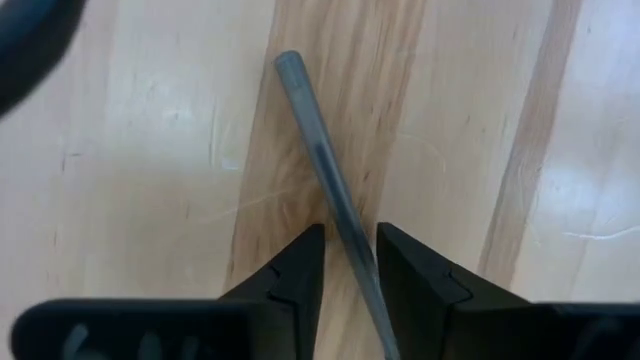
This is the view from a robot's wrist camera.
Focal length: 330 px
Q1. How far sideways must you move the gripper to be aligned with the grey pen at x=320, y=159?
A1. 1.1 cm to the left.

